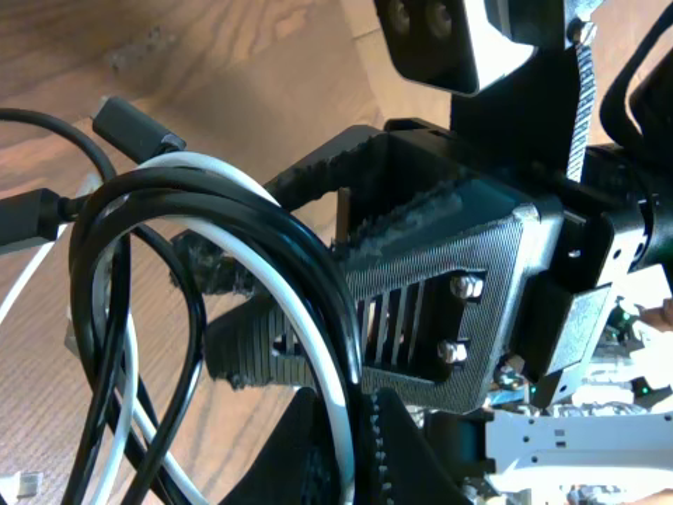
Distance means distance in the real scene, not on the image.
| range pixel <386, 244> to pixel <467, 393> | 5 centimetres |
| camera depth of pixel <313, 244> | 8 centimetres |
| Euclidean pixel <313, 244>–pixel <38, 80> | 28 centimetres |
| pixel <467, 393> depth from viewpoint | 12 centimetres |
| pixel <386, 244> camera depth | 11 centimetres |
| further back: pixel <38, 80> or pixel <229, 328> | Pixel <38, 80> |
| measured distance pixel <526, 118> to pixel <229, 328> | 10 centimetres |
